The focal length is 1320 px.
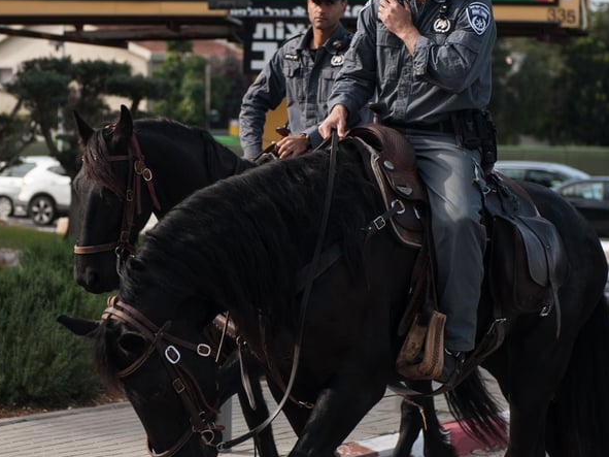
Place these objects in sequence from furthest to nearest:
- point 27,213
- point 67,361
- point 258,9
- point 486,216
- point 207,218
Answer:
point 27,213 → point 258,9 → point 67,361 → point 486,216 → point 207,218

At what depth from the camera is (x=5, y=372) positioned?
904cm

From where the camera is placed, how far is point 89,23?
18399 millimetres

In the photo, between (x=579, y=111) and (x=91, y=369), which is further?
(x=579, y=111)

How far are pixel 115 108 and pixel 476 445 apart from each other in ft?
69.6

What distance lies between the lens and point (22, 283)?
10517 millimetres

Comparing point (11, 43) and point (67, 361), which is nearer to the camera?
point (67, 361)

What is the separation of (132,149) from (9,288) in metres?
4.14

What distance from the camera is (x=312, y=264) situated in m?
4.77

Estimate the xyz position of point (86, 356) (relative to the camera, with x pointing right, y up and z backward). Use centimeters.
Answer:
(-161, -94, -963)

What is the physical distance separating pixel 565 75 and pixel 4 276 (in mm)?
59055

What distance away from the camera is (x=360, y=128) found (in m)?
5.33

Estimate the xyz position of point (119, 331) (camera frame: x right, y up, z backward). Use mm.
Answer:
(-625, -348, -4412)

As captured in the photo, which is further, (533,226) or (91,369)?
(91,369)

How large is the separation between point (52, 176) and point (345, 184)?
30286 mm

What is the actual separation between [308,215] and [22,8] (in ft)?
46.3

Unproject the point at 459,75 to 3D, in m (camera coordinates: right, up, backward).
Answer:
(0.61, 0.60, -5.27)

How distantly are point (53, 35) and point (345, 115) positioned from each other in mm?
14384

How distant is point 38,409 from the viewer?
9132 millimetres

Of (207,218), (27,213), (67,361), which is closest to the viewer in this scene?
(207,218)

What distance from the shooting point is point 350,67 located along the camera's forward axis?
225 inches

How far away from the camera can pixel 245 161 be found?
22.2ft

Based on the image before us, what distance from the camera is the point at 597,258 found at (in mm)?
6247
